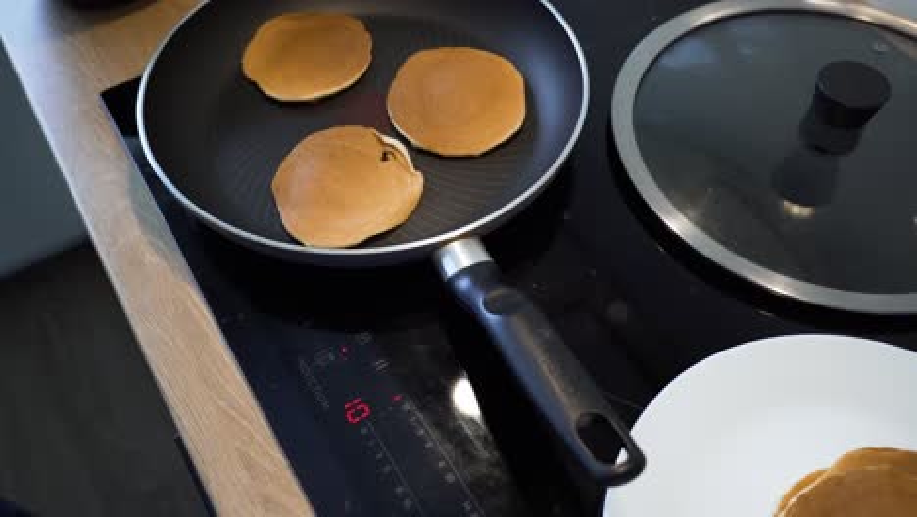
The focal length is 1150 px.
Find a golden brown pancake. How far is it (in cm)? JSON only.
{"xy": [345, 187], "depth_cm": 74.6}
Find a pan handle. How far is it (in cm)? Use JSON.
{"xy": [541, 363], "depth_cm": 58.2}
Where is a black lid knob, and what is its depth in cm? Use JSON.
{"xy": [849, 94], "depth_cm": 70.9}
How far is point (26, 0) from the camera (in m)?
0.856
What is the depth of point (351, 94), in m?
0.811
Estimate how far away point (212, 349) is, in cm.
67.1
